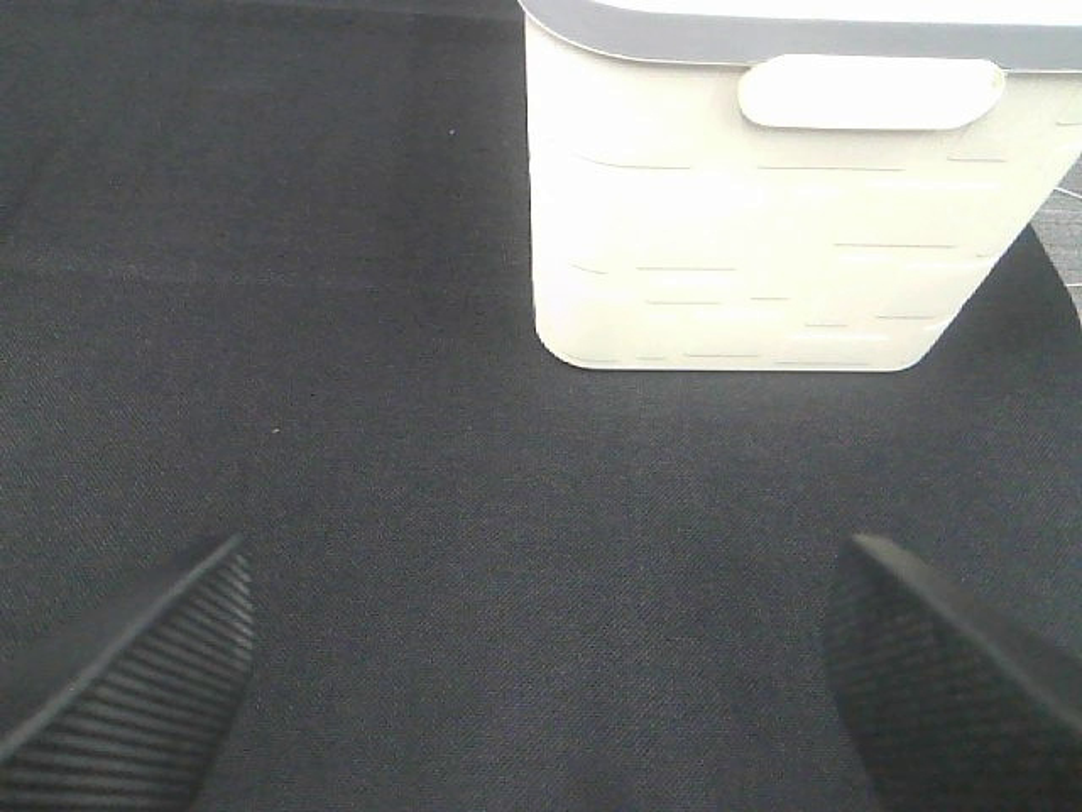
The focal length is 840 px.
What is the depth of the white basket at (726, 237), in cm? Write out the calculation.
Real span: about 20.6 cm
Opposite edges: (531, 186), (1054, 186)
Apparent span = 1054 - 531 = 523 px
Depth = focal length * real span / apparent span = 840 * 20.6 / 523 = 33.1 cm
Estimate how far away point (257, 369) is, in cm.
43.6
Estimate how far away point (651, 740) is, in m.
0.34
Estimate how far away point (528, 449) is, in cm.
41.6
